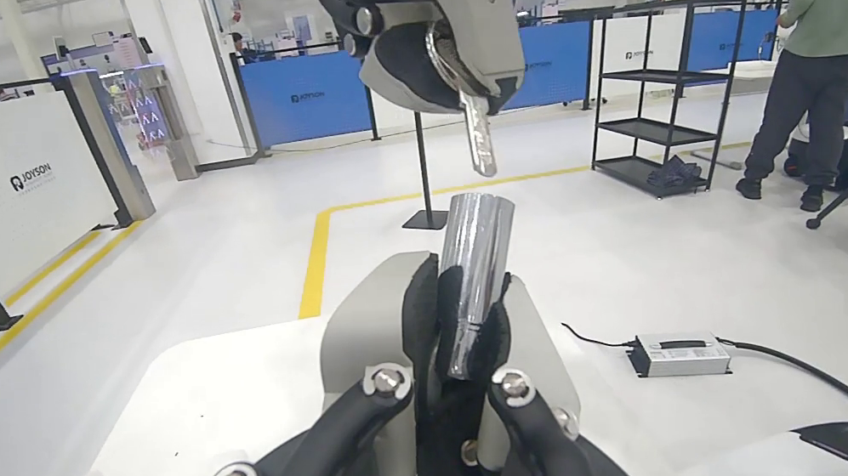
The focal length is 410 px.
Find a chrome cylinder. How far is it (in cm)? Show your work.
Pixel: (475, 274)
Edge pixels: (459, 379), (482, 193)
Apparent span = sqrt((482 - 459)**2 + (379 - 193)**2) = 187 px
Physical span ~ 5.0 cm
Distance from the camera = focal length * physical span / apparent span = 410 * 5.0 / 187 = 11.0 cm
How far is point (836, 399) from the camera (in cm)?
110.1
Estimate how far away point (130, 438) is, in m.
0.473
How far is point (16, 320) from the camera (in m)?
2.097
